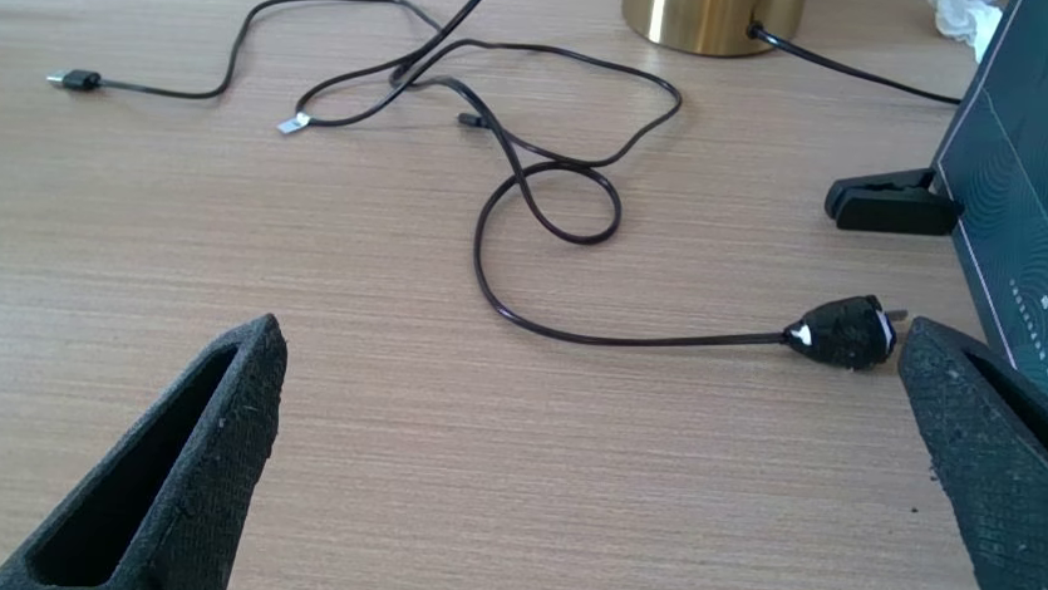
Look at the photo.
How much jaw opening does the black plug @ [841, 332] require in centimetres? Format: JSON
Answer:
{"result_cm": 2.8}
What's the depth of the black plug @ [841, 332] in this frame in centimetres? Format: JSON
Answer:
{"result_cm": 32.7}
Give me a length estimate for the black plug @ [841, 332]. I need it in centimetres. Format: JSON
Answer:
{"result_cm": 4.3}
